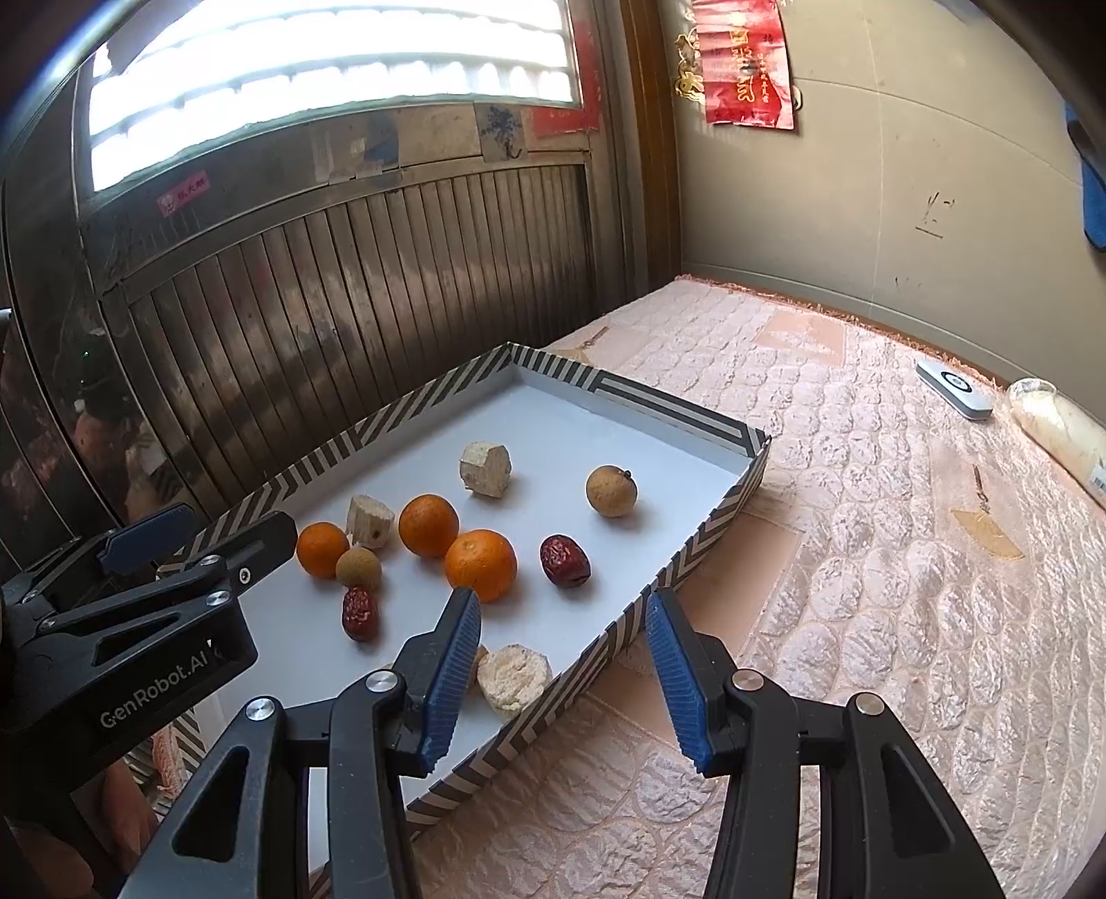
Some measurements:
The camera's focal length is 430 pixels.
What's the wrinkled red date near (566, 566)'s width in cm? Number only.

2.0

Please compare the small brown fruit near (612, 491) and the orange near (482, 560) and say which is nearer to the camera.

orange

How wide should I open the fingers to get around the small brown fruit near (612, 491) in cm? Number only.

2.6

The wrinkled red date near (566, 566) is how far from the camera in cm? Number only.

19.0

